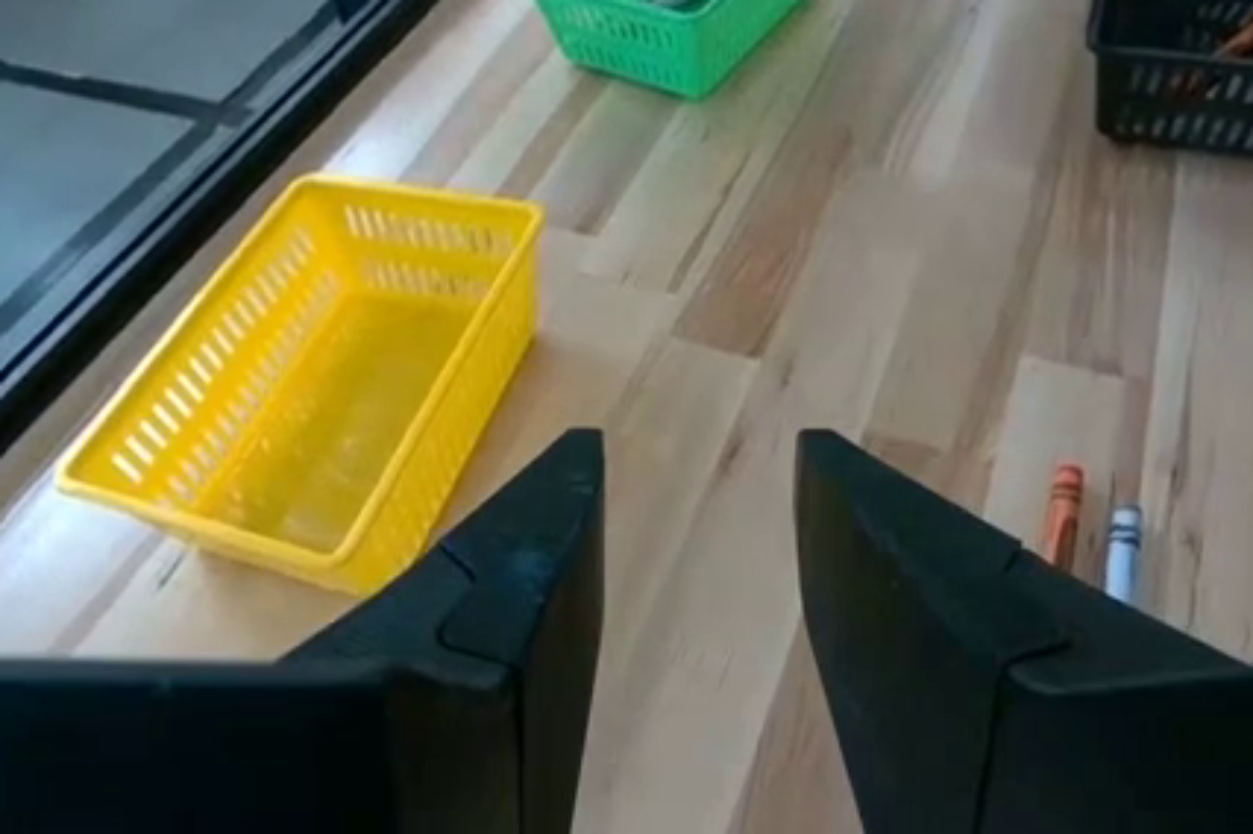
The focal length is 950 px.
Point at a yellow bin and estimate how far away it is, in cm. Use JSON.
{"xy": [280, 439], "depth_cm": 36.5}
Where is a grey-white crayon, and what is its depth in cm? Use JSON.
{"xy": [1128, 521], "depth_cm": 28.7}
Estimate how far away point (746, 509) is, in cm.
32.0
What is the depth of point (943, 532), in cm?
7.7
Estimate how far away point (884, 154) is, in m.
0.429
